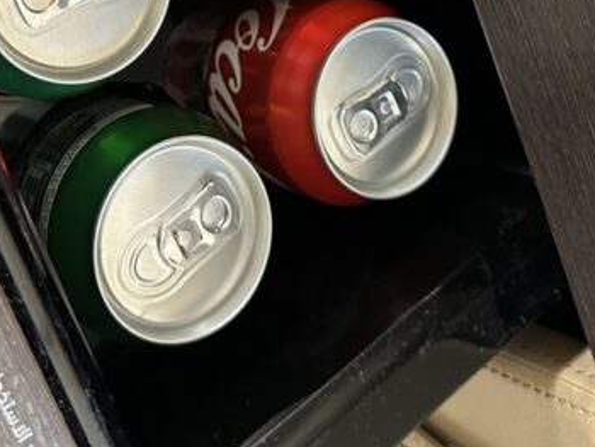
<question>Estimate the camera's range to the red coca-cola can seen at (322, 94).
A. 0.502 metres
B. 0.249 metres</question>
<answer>A</answer>
